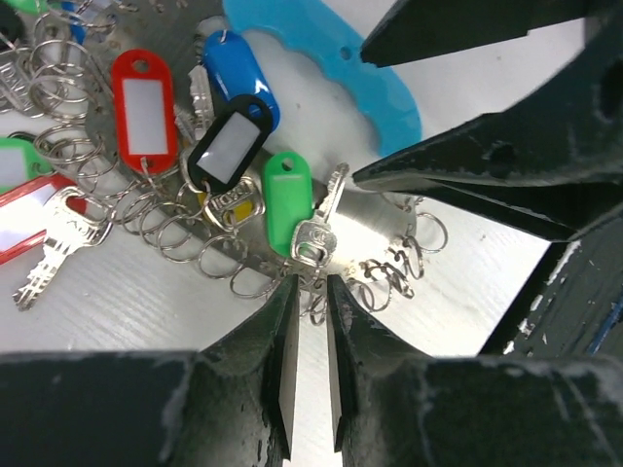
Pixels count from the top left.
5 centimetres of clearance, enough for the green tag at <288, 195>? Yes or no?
yes
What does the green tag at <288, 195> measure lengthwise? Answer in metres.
I make the green tag at <288, 195> about 0.041 metres.
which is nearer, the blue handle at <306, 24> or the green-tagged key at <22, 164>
Closer: the green-tagged key
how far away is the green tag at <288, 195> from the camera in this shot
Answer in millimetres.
Maybe 173 millimetres.
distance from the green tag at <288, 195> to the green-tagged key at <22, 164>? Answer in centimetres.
That's roughly 10.4 centimetres.
